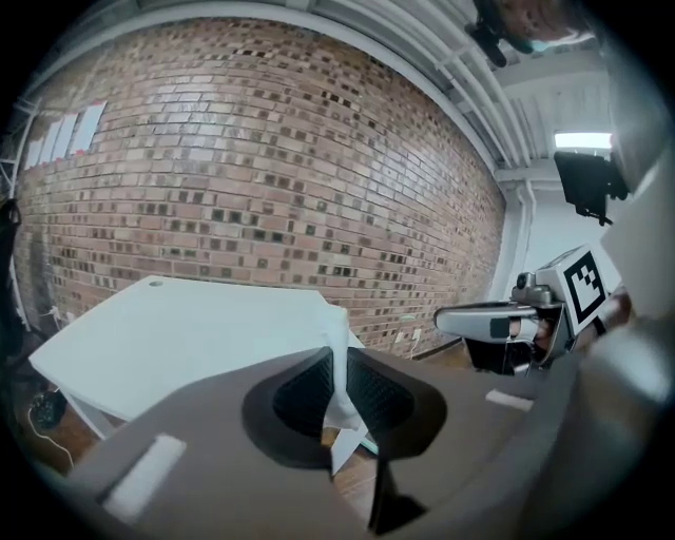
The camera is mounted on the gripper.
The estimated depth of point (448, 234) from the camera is 1.17 metres.
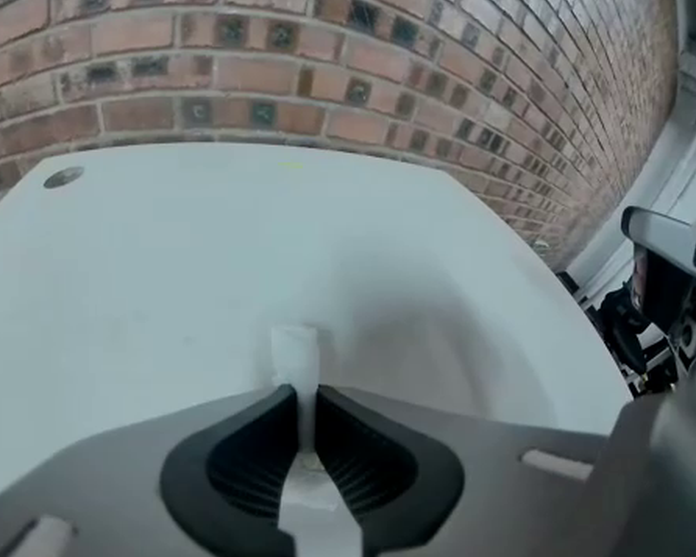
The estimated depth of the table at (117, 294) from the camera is 0.12 metres.
